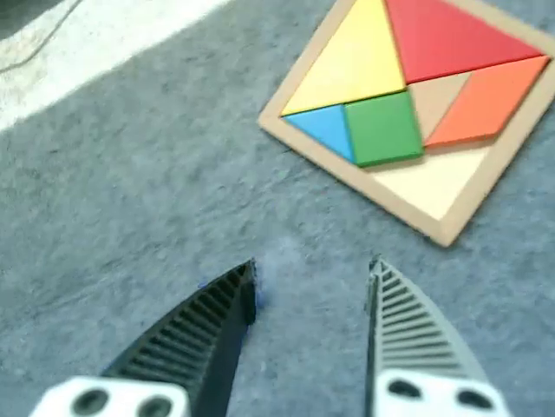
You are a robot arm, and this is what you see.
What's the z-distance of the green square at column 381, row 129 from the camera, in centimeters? ~20.5 cm
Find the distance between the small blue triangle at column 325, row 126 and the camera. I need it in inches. ~8.3 in
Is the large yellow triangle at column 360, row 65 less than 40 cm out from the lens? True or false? true
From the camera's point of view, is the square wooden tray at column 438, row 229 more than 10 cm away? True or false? true
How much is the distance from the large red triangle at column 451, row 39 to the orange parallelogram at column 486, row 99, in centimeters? ~3.6 cm
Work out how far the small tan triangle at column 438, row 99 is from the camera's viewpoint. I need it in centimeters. ~20.2 cm
